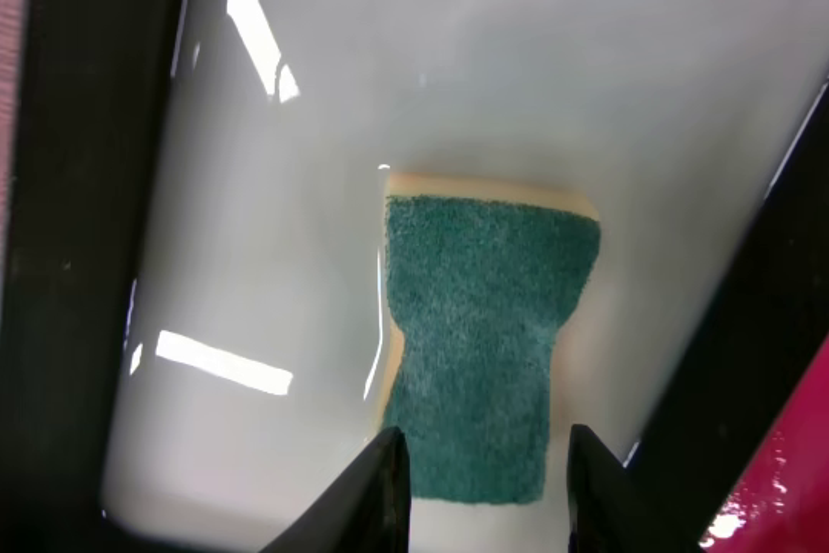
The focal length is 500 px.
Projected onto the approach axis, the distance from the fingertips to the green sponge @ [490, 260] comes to 0.046 m.
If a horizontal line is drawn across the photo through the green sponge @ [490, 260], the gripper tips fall below it.
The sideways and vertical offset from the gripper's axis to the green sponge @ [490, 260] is 0.001 m right and 0.020 m up.
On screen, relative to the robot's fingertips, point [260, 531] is lower.
